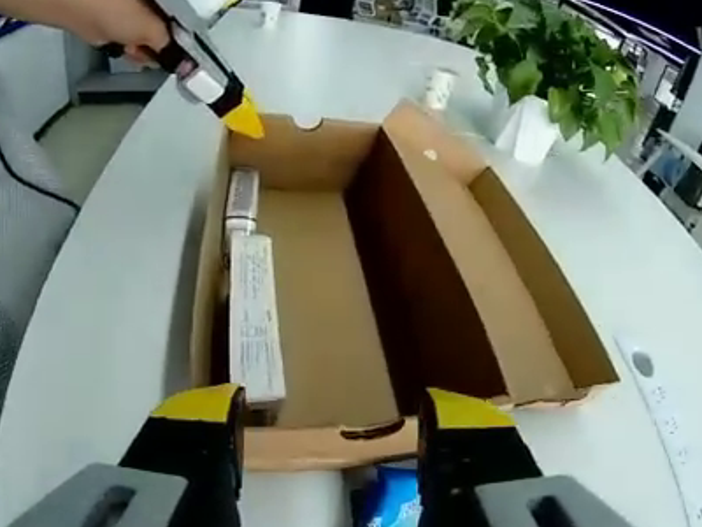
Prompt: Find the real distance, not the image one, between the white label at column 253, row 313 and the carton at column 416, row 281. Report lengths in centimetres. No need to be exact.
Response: About 12 cm.

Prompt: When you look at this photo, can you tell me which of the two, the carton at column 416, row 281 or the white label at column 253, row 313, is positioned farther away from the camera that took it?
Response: The carton.

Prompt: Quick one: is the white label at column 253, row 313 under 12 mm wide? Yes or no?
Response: No.

